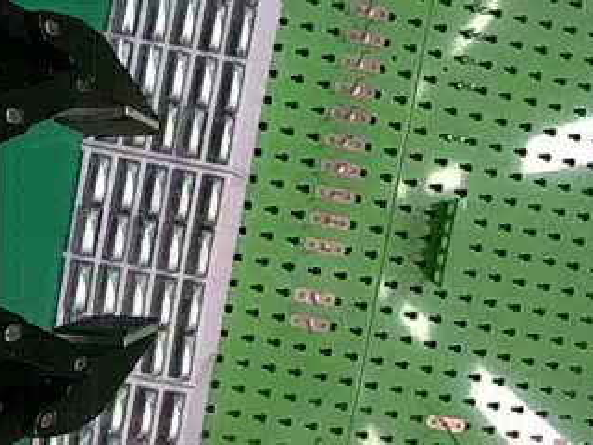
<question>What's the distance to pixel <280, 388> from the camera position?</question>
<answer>76.5 cm</answer>
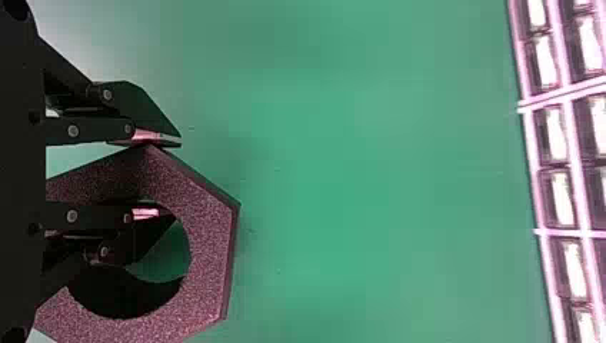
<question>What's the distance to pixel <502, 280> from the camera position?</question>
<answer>37.2 cm</answer>
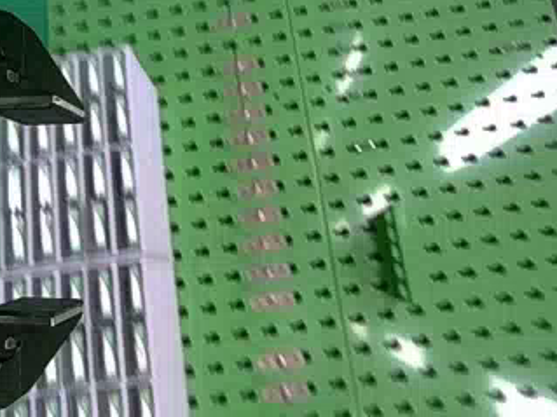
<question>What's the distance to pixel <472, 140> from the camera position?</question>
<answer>71.1 cm</answer>
